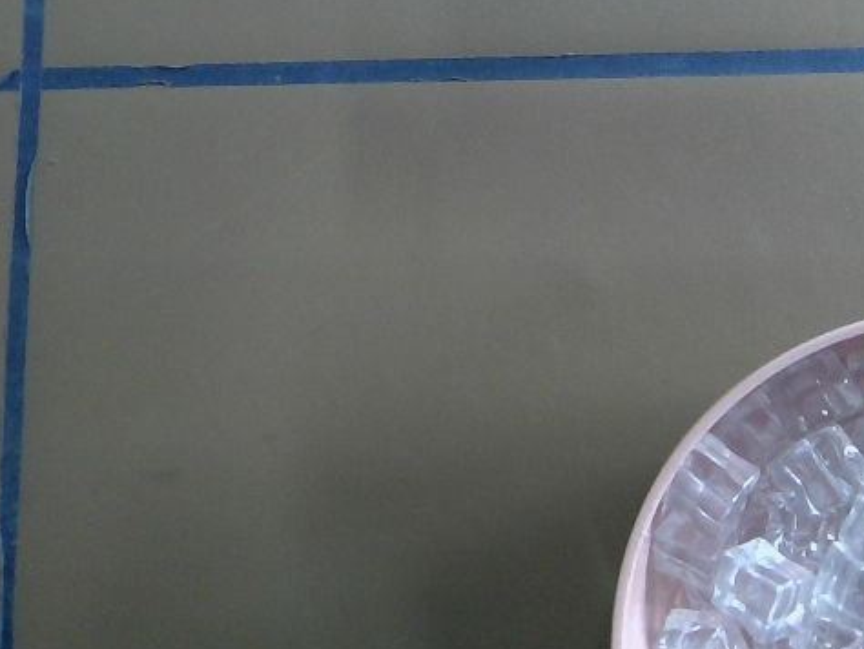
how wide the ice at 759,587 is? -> 1.2 inches
